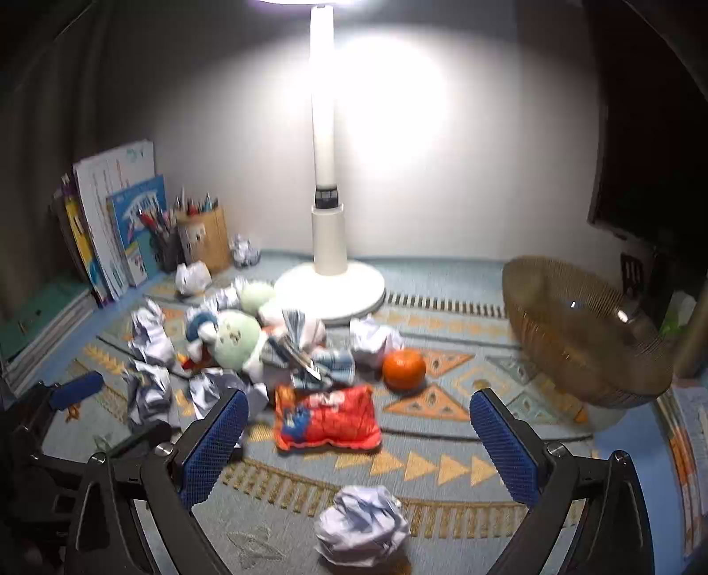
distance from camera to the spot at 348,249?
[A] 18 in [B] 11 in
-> [A] 18 in
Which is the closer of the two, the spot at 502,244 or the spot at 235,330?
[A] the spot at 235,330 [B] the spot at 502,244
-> [A] the spot at 235,330
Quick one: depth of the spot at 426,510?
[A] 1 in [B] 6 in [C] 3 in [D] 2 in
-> [B] 6 in
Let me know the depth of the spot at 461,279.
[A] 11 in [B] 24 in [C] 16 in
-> [C] 16 in
